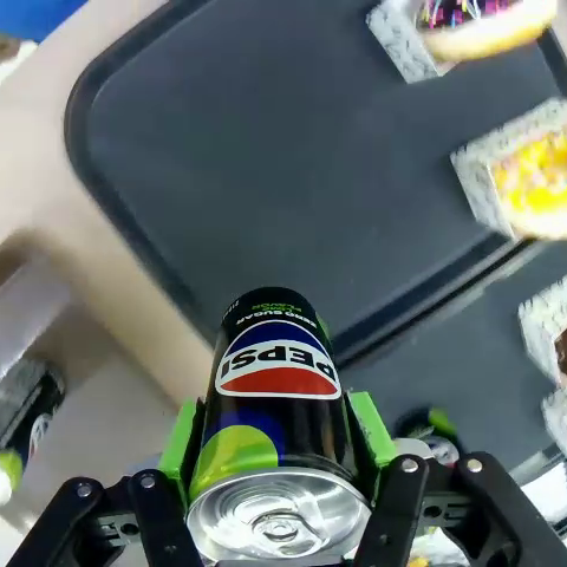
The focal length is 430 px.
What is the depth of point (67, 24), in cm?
21.9
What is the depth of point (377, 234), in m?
0.285
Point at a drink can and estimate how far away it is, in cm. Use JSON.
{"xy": [277, 416], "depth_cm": 10.9}
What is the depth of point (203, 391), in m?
0.332
